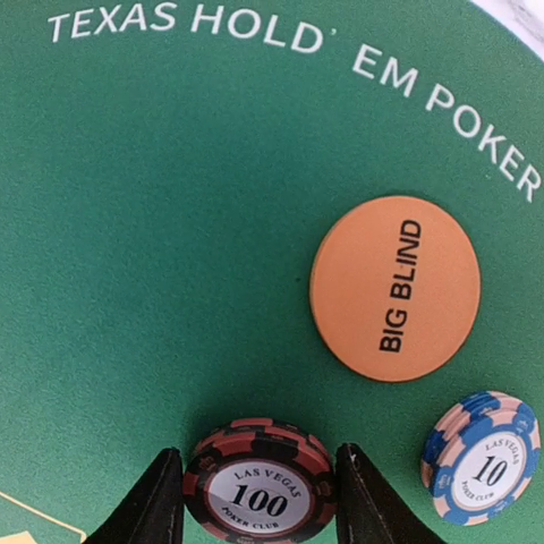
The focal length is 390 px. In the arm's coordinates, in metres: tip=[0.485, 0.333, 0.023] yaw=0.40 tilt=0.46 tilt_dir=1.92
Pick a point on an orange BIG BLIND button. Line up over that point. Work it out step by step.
Orange BIG BLIND button: at (396, 287)
Going straight down, the gripper lands at: (260, 467)
Offset right in the picture ≈ 0.036 m
Offset up in the picture ≈ 0.048 m
Picture right, in the arm's axes = (cos(yaw), sin(yaw)) = (cos(0.40), sin(0.40)) = (0.921, 0.389)
Picture up, in the arm's axes = (-sin(yaw), cos(yaw)) = (-0.389, 0.921)
Move = offset right · picture right + offset up · picture up = 0.036 · (0.921, 0.389) + 0.048 · (-0.389, 0.921) = (0.014, 0.058) m
Goal = tip + move = (0.485, 0.333) + (0.014, 0.058) = (0.499, 0.391) m
Length of the move = √(0.014² + 0.058²) = 0.060 m
Lined up before moving (within 0.02 m)? 0.060 ≥ 0.02, so no
